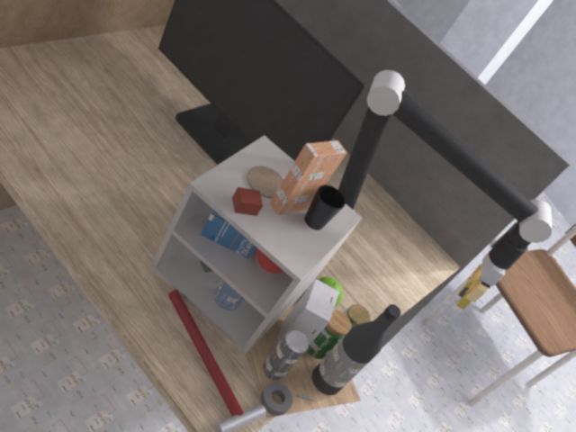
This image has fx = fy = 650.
What's the z-distance of the monitor at (256, 76) from the camera? 1.71 m or so.
Order pixel (83, 350) and the box at (307, 176) by distance to the camera: which is closest? The box at (307, 176), I think.
Please determine how far apart pixel (83, 350) and the box at (307, 176) are. Roughly 1.18 m in a straight line.
the depth at the bottle at (353, 353)? I'd estimate 1.35 m.
Estimate the distance that separates the monitor at (256, 76) and the block at (247, 202). It's about 0.55 m.
How far does pixel (302, 343) lie from the point of view of this shot? I'd say 1.36 m.
I'm checking: the block at (247, 202) further than 3 m from the camera? no
I need the depth offset of pixel (171, 420) relative to pixel (251, 279), please. Pixel (171, 420) is farther by 0.67 m.
